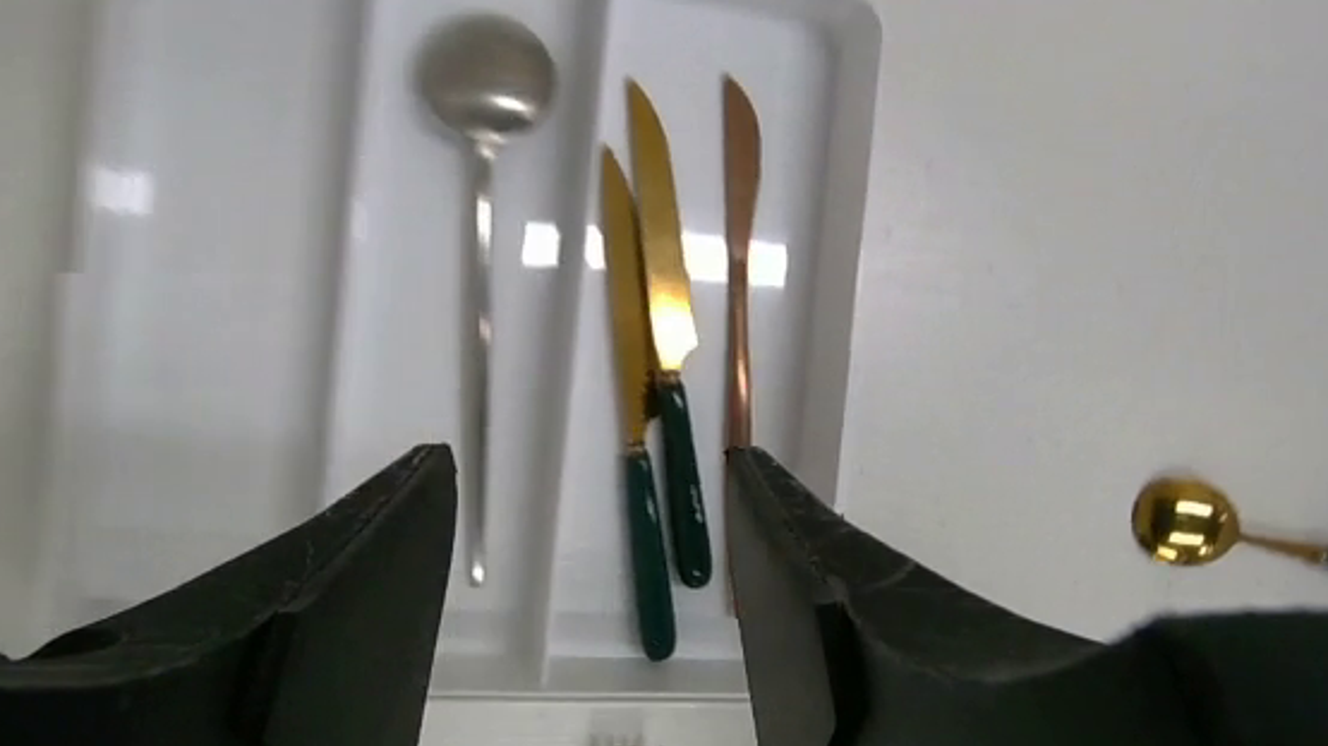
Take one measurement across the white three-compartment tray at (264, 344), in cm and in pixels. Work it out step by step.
Real size ≈ 27.9 cm
Edges: (76, 248), (849, 351)
Apparent size = √((849 − 76)² + (351 − 248)²) = 780 px
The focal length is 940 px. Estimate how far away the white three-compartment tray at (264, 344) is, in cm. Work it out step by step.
Depth = focal length × real size ÷ apparent size = 940 × 27.9 ÷ 780 = 33.6 cm
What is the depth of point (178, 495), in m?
0.33
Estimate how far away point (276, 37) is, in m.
0.33
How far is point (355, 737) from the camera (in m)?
0.10
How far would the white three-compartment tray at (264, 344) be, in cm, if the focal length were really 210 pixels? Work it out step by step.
Depth = focal length × real size ÷ apparent size = 210 × 27.9 ÷ 780 = 7.5 cm
